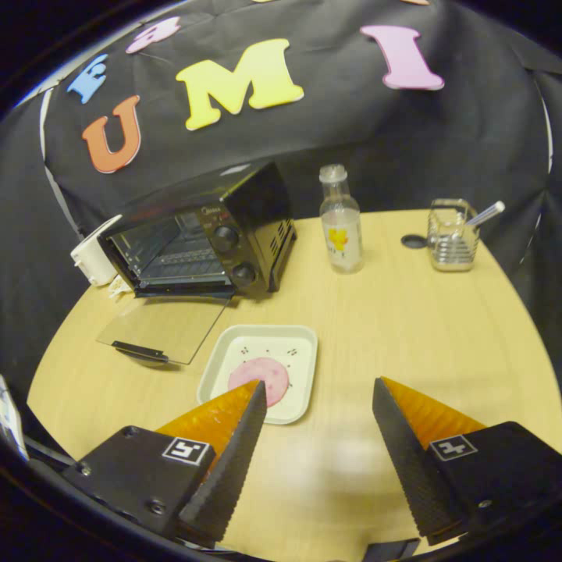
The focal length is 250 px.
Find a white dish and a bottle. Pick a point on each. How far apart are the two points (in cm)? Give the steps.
White dish: at (247, 342), depth ~ 34.4 cm
Bottle: at (338, 209), depth ~ 34.5 cm
Offset in the image plane ~ 25.4 cm
Depth offset = 34.5 - 34.4 = 0.1 cm
Straight-line distance = sqrt(offset in the image plane**2 + depth offset**2) = sqrt(25.4**2 + 0.1**2) = 25.4 cm
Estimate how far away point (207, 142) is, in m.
0.56
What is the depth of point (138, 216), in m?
0.35
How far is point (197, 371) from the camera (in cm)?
31.7
